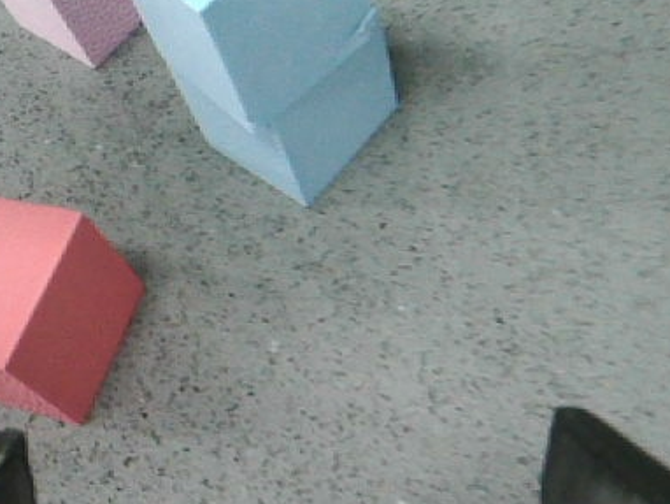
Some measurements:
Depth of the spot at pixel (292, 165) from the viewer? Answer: 13.1 in.
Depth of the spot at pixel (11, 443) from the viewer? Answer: 4.2 in.
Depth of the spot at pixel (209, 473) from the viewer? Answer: 12.2 in.
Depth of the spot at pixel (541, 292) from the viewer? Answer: 12.6 in.
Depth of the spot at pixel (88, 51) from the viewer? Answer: 16.2 in.
